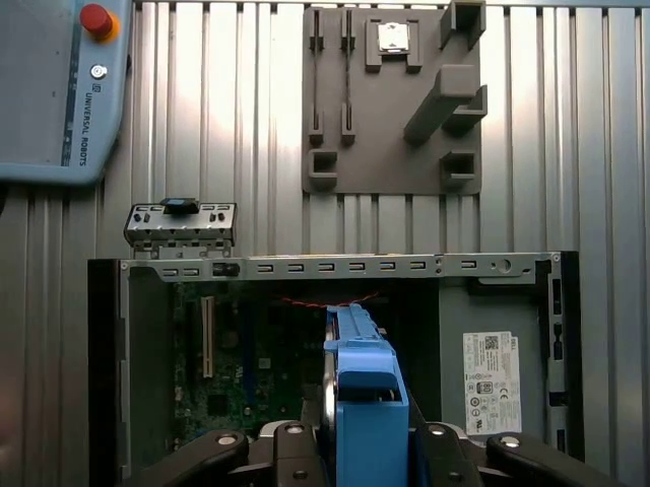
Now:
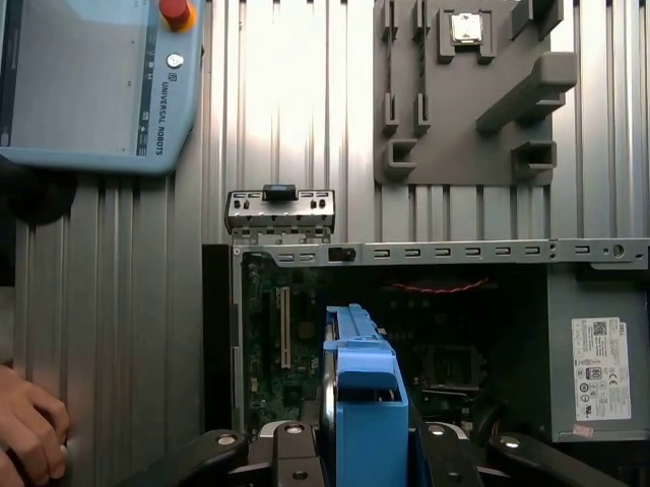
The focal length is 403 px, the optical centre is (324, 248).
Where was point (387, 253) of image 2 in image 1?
[270, 268]
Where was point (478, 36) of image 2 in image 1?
[405, 45]
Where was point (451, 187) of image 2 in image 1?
[380, 196]
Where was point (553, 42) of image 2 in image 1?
[483, 50]
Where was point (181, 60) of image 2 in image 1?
[104, 71]
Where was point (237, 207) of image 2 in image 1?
[137, 220]
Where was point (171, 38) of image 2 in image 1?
[94, 48]
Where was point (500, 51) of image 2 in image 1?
[429, 60]
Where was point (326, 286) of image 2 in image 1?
[250, 296]
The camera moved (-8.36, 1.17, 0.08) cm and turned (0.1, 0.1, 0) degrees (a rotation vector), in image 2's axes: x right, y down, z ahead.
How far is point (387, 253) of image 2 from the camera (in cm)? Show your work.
In image 1: (270, 268)
Lens distortion: small
Corrected for the turn = (270, 268) rotated by (-0.1, -0.1, 0) degrees = (269, 269)
Parallax in x = 269 - 387 = -118 px
Pixels from centre = 269 - 324 = -55 px
Depth = (focal length * move right - pixels from centre * move ahead) / parallax = (403 * (-8.36) - (-55) * 0.08) / (-118) = (-3369.08 - (-4.4)) / (-118) = -3364.68 / (-118) = 28.5 cm
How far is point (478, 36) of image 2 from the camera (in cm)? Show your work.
In image 1: (405, 45)
Lens distortion: small
Corrected for the turn = (405, 45) rotated by (-0.1, -0.1, 0) degrees = (404, 46)
Parallax in x = 404 - 478 = -74 px
Pixels from centre = 404 - 324 = 80 px
Depth = (focal length * move right - pixels from centre * move ahead) / parallax = (403 * (-8.36) - 80 * 0.08) / (-74) = (-3369.08 - 6.4) / (-74) = -3375.48 / (-74) = 45.6 cm
